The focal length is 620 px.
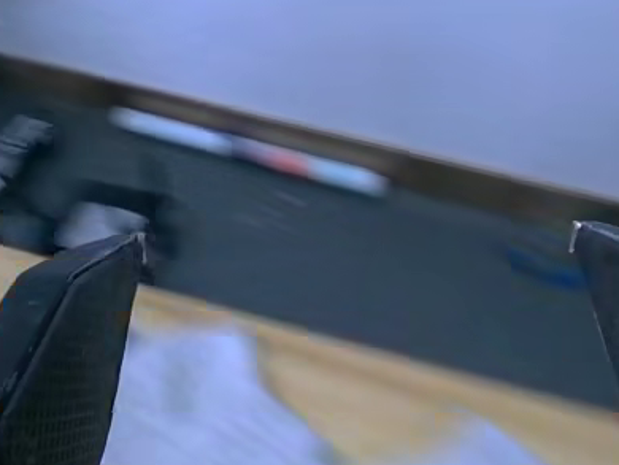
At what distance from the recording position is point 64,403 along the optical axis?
2.87 inches

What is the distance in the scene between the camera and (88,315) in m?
0.081

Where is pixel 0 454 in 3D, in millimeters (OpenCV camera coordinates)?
(-29, 21, 60)

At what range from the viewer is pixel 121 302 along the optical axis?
98 millimetres

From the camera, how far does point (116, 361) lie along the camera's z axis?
9.4 centimetres

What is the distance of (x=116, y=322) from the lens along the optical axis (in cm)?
9.4

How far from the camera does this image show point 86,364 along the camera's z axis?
0.080m

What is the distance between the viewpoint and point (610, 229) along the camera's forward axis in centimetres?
10.0

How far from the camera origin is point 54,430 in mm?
71

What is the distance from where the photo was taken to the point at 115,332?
93 mm
